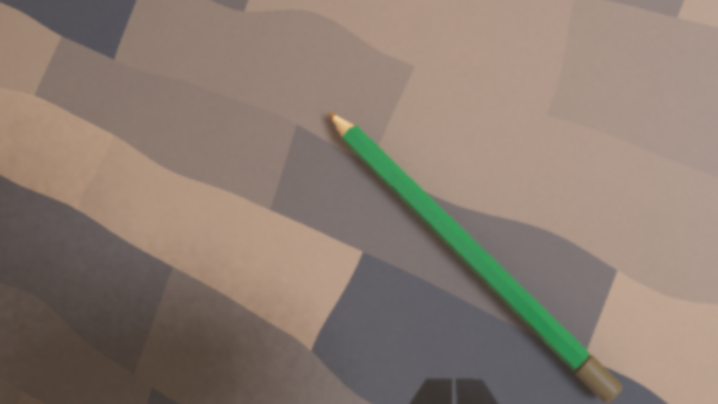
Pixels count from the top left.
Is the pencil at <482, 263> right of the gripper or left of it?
Going by the photo, right.

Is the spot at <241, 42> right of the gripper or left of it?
Going by the photo, left.

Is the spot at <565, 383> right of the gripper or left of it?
Going by the photo, right.

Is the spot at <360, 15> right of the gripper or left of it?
Going by the photo, left.

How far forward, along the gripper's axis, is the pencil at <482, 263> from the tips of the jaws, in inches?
The pencil at <482, 263>: 3.7 in.

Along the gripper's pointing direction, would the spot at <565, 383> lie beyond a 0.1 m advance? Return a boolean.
False

